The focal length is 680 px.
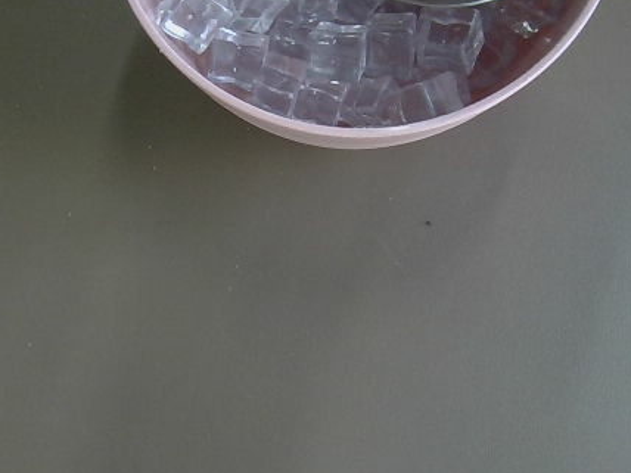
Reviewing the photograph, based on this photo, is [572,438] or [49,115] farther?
[49,115]

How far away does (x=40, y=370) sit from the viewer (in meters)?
0.33

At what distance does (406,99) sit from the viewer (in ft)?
0.93

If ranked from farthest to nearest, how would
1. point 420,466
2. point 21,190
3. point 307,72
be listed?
point 21,190 > point 420,466 > point 307,72

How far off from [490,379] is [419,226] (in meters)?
0.08

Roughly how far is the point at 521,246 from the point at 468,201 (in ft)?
0.11

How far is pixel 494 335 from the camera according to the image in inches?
13.04

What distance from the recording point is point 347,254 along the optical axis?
0.34 metres

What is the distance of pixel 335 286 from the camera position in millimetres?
336

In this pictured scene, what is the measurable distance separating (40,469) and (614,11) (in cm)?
36.8

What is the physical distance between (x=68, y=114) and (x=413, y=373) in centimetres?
22.0

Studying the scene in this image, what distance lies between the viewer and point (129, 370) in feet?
1.08

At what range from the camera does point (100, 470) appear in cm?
31.9

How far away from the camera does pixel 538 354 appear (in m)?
0.33

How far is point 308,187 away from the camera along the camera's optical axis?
0.34m

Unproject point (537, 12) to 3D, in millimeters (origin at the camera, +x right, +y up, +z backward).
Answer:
(93, 94, -294)

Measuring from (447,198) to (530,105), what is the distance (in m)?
0.06

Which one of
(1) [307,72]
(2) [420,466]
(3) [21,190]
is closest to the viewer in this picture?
(1) [307,72]

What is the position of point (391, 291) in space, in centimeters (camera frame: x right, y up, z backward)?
(3.7, -2.7, -33.5)

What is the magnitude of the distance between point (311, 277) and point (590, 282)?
135mm

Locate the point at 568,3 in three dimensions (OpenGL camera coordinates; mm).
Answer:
(100, 92, -279)

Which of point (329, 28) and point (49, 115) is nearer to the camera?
point (329, 28)

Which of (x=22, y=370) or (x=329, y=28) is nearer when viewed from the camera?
(x=329, y=28)
